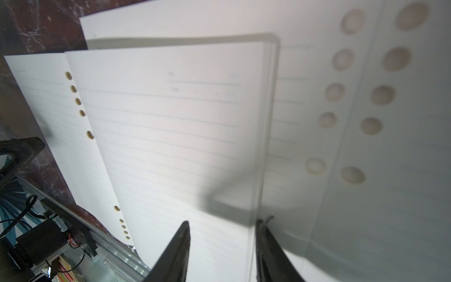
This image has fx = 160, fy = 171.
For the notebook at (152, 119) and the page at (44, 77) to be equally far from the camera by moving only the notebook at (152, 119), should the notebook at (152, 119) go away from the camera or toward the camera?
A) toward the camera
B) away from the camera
B) away from the camera
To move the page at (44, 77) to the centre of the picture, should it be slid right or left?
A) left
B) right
B) right
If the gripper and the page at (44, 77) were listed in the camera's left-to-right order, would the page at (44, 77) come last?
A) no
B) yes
A) no
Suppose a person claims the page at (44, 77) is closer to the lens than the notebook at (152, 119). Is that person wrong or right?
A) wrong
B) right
A) wrong
